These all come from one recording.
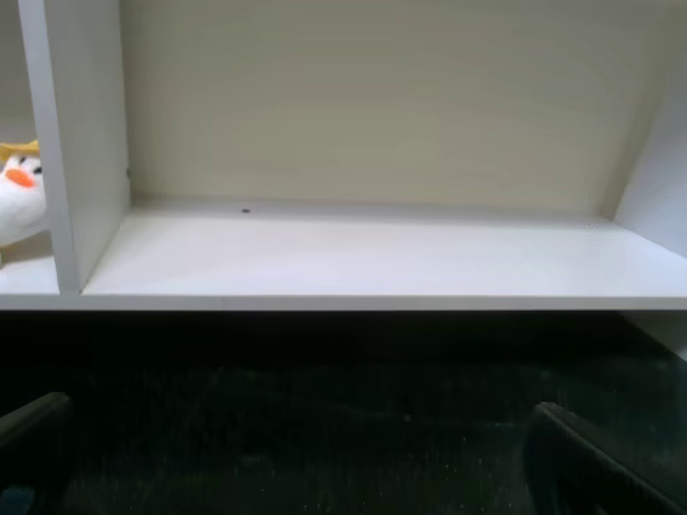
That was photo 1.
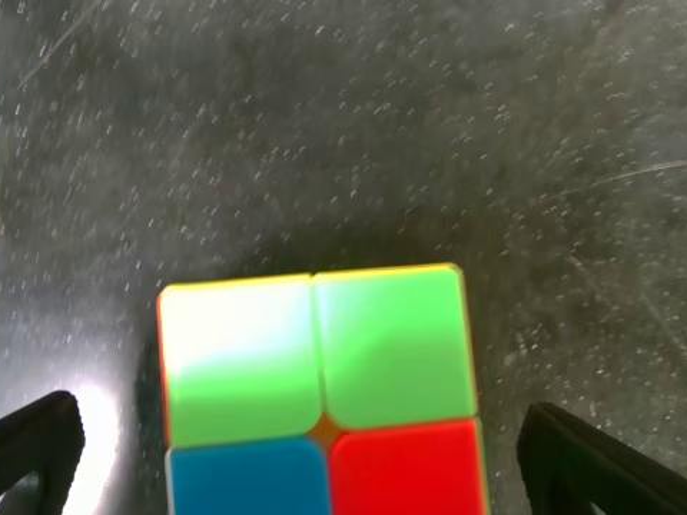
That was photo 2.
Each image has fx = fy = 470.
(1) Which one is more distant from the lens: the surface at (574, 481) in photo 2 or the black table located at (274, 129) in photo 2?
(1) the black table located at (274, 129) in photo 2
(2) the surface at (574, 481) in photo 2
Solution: 1
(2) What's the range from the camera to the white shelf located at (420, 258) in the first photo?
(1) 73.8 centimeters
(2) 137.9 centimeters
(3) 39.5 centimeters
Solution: 3
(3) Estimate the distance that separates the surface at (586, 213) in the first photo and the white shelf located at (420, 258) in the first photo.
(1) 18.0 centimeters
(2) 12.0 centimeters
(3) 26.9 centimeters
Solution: 3
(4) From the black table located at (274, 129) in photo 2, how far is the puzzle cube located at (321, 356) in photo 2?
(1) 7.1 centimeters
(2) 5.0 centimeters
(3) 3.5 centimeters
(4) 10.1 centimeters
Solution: 1
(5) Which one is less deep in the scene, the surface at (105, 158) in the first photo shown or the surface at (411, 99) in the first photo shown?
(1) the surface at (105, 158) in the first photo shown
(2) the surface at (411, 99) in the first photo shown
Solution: 1
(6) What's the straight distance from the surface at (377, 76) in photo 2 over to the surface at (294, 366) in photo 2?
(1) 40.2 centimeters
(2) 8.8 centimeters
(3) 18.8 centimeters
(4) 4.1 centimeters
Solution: 2
